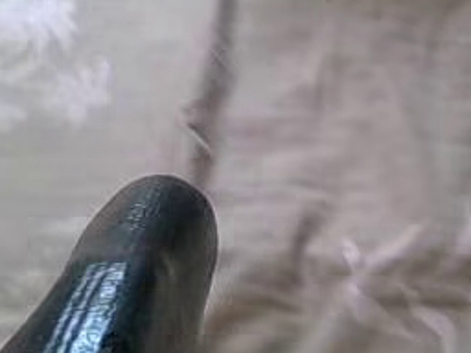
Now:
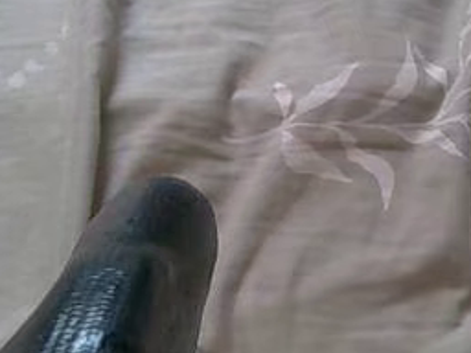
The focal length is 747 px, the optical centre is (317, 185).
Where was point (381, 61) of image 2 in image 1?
[443, 223]
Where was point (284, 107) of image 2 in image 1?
[351, 263]
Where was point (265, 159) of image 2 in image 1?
[333, 312]
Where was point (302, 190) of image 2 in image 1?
[368, 343]
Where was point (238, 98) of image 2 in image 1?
[308, 253]
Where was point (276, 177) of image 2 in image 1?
[343, 330]
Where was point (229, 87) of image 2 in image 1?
[300, 242]
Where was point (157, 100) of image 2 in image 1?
[234, 252]
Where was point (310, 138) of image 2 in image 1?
[375, 294]
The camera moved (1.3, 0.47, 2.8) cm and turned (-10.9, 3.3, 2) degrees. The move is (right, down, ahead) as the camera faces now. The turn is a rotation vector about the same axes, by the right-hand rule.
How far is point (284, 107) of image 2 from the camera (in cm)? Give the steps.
Same point in image 1: (351, 263)
Lens distortion: small
Corrected for the turn = (351, 263) rotated by (10.9, -3.3, -2) degrees = (308, 120)
Disparity in x = 308 - 284 = 24 px
Pixels from centre = 308 - 317 = -9 px
Depth = (focal length × move right - pixels from centre × move ahead) / disparity = (747 × 1.3 - (-9) × 2.8) / 24 = (971.1 - (-25.2)) / 24 = 996.3 / 24 = 41.5 cm
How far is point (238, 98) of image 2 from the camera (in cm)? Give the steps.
Same point in image 1: (308, 253)
Lens distortion: small
Corrected for the turn = (308, 253) rotated by (10.9, -3.3, -2) degrees = (265, 111)
Disparity in x = 265 - 238 = 27 px
Pixels from centre = 265 - 317 = -52 px
Depth = (focal length × move right - pixels from centre × move ahead) / disparity = (747 × 1.3 - (-52) × 2.8) / 27 = (971.1 - (-145.6)) / 27 = 1116.7 / 27 = 41.4 cm
